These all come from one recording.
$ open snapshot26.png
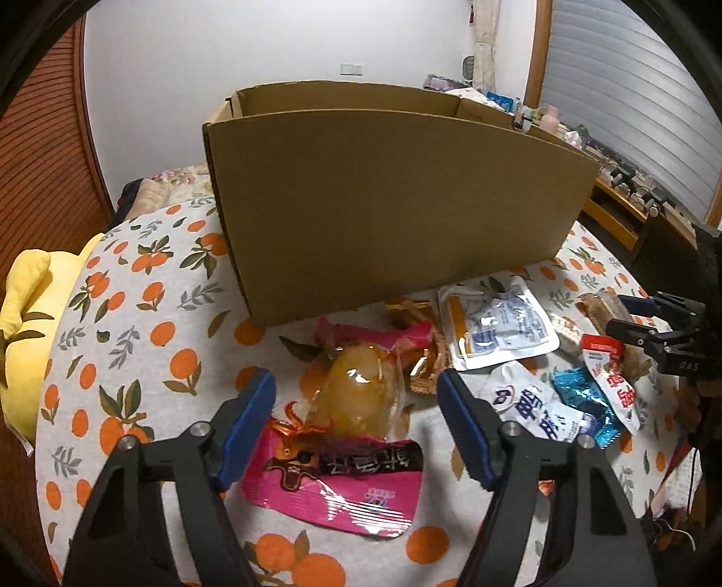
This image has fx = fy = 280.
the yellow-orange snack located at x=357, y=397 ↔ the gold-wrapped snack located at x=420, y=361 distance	43 millimetres
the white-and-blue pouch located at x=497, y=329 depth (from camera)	162 millimetres
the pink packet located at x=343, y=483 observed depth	105 millimetres
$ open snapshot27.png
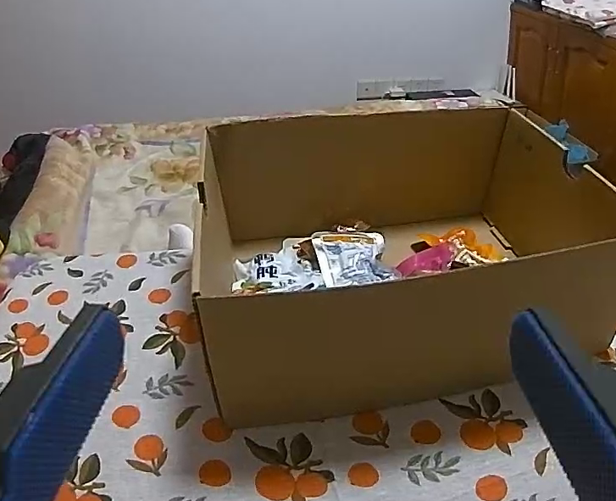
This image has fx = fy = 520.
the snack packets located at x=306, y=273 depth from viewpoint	445 millimetres
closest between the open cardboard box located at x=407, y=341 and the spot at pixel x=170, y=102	the open cardboard box located at x=407, y=341
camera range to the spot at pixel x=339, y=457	317 millimetres
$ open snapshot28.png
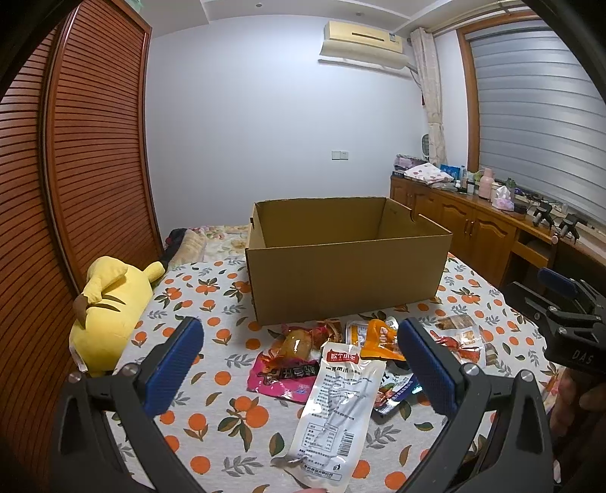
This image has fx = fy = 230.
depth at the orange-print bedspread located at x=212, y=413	187 millimetres
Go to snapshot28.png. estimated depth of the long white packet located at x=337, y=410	176 millimetres
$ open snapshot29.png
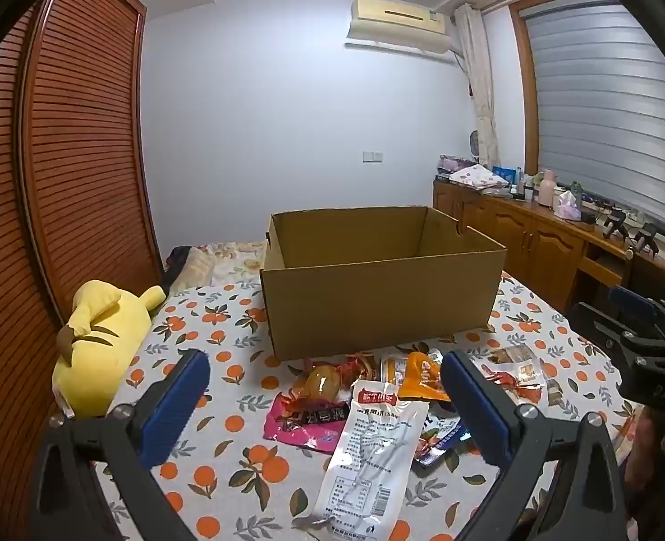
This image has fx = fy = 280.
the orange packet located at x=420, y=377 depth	256 millimetres
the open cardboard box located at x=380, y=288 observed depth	291 millimetres
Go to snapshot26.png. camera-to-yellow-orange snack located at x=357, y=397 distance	106 millimetres
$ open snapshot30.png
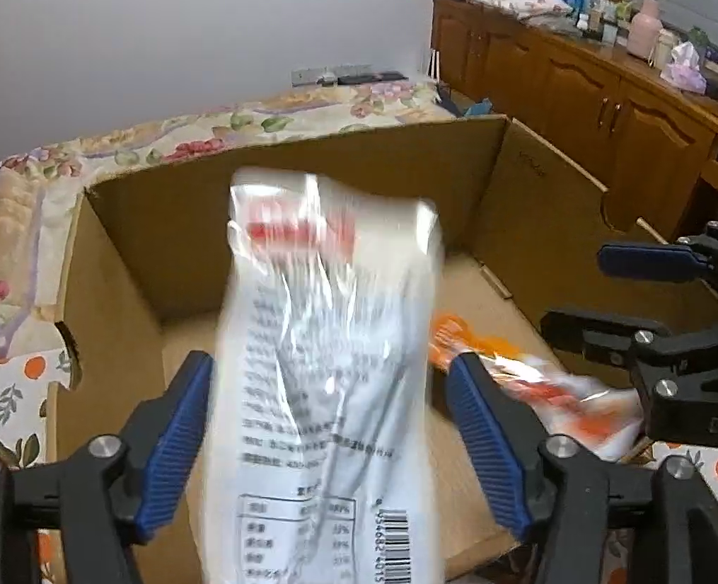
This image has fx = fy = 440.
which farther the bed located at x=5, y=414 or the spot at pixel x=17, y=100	the spot at pixel x=17, y=100
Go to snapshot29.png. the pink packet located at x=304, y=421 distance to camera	233 millimetres
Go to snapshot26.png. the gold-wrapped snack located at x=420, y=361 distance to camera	135 millimetres
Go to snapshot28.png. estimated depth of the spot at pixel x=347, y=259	286 millimetres
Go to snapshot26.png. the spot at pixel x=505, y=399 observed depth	126 millimetres
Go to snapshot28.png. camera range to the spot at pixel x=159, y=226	2051 millimetres
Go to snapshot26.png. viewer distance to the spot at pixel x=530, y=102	1253 millimetres
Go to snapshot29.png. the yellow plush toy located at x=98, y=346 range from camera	370 millimetres
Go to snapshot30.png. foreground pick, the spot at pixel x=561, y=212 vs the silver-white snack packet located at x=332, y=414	the silver-white snack packet located at x=332, y=414
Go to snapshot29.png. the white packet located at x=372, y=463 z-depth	174 millimetres
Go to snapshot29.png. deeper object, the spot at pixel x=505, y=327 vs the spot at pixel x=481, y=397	the spot at pixel x=505, y=327
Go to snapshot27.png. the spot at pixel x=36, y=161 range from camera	1069 millimetres
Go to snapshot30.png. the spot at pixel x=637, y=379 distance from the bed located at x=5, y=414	365 millimetres
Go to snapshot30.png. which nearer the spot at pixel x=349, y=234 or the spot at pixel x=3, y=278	the spot at pixel x=349, y=234
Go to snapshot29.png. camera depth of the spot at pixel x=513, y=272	1480 millimetres
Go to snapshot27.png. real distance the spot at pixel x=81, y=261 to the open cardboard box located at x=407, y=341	340 millimetres
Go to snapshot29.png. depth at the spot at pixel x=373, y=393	246 millimetres
